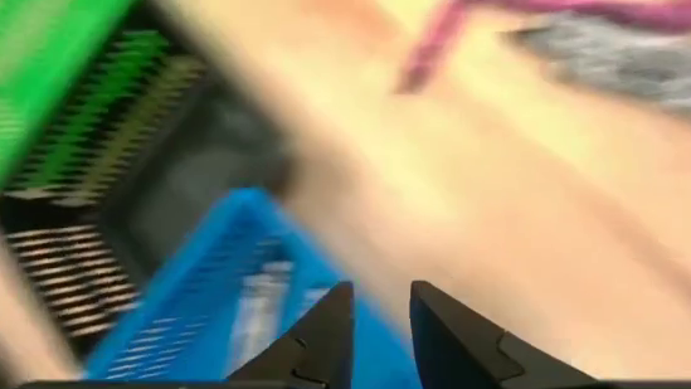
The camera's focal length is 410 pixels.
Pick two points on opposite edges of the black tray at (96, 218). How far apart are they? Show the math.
Actual span ≈ 14.8 cm
Opposite edges: (17, 259), (228, 80)
Span in the image = sqrt((228 - 17)^2 + (259 - 80)^2) = 277 px
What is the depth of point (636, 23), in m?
0.169
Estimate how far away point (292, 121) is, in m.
0.220
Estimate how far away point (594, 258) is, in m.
0.175
